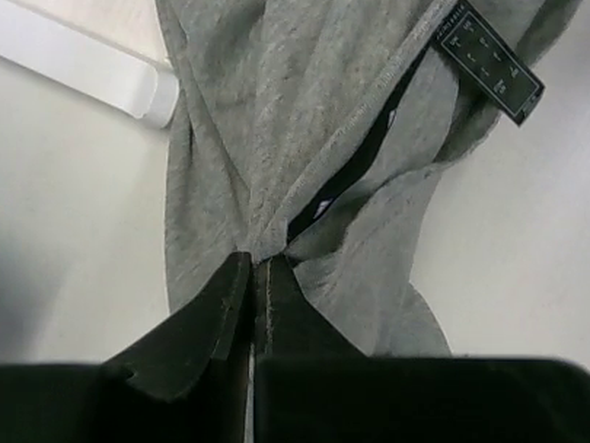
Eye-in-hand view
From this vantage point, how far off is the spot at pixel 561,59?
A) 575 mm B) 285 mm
B

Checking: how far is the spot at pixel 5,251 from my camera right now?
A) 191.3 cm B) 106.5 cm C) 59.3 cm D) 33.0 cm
D

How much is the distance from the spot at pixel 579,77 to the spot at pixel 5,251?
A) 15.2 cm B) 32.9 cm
B

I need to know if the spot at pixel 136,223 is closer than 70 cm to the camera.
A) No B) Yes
B

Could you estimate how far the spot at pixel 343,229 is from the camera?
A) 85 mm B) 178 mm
B

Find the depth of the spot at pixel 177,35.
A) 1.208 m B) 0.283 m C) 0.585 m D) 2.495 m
B

